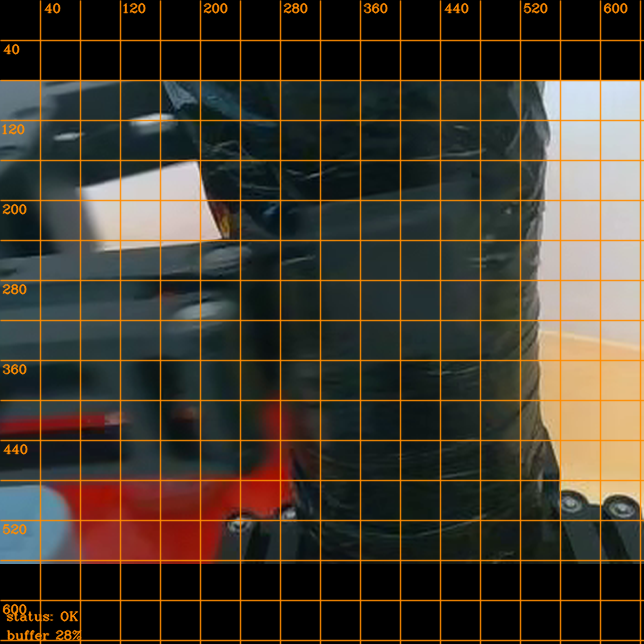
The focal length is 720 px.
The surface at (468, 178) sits 91 mm from the camera.
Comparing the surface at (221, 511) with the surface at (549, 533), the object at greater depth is the surface at (221, 511).
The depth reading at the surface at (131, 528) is 331 mm.
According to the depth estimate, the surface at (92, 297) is 80 mm from the camera.
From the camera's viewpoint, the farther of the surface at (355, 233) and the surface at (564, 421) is the surface at (564, 421).
